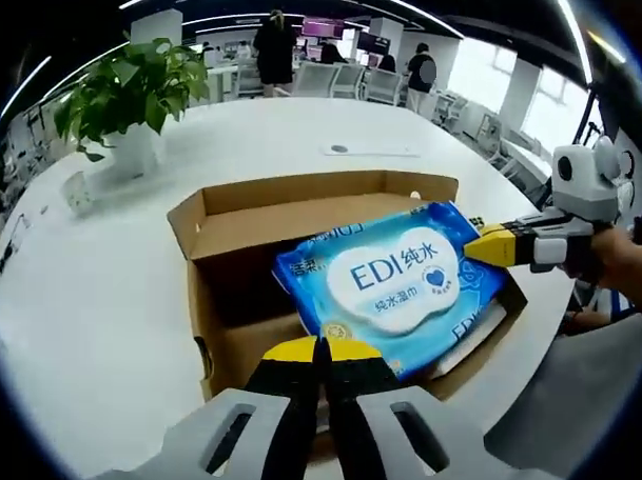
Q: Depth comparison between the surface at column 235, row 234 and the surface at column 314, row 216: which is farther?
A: surface at column 314, row 216
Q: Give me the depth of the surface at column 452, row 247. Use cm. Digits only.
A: 17
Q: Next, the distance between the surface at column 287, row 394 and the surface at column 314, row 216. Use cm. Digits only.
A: 19
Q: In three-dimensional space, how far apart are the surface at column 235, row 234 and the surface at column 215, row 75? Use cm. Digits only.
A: 298
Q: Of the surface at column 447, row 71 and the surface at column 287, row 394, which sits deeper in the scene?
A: surface at column 447, row 71
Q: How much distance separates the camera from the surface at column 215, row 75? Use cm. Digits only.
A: 198
